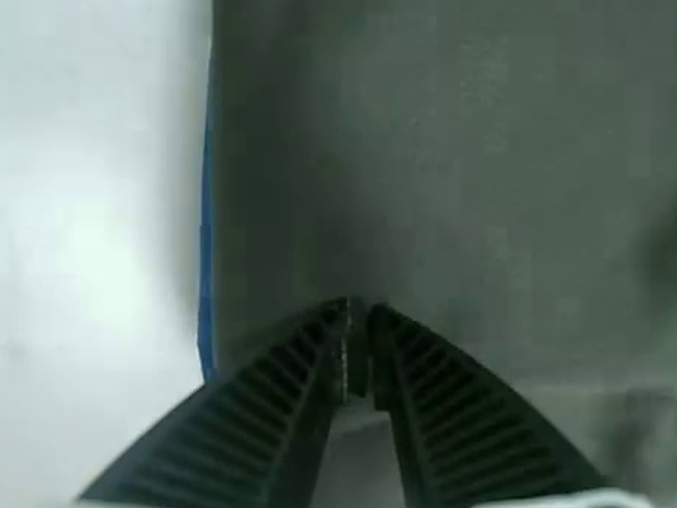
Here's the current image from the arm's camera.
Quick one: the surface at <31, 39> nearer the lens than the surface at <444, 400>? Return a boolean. false
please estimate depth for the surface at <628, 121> about 16.1cm
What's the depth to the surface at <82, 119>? about 18.4cm
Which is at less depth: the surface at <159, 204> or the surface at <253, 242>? the surface at <253, 242>
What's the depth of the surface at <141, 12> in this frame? about 17.5cm
